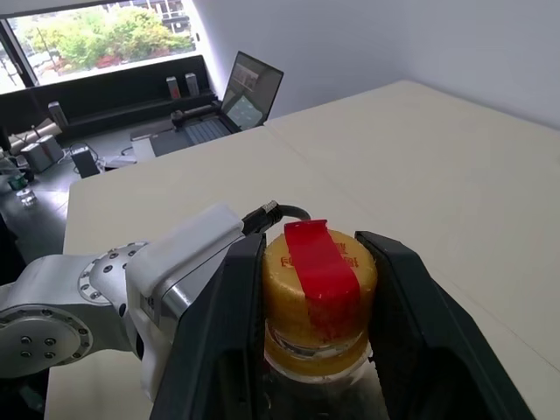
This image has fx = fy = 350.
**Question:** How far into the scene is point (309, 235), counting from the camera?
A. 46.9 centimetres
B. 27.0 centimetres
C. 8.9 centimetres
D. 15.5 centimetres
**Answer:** C. 8.9 centimetres

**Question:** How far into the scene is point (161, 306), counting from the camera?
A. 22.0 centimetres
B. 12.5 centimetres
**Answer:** B. 12.5 centimetres

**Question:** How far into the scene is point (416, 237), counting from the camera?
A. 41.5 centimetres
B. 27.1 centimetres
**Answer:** A. 41.5 centimetres

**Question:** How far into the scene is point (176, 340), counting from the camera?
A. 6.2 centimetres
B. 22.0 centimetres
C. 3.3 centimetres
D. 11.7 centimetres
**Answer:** A. 6.2 centimetres

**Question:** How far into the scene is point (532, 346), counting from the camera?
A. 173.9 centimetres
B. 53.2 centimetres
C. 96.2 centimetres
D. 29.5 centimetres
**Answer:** D. 29.5 centimetres

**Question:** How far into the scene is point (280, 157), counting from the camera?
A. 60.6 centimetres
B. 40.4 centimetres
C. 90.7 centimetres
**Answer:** A. 60.6 centimetres

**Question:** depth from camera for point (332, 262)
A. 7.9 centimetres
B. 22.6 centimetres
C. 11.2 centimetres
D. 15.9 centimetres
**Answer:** A. 7.9 centimetres

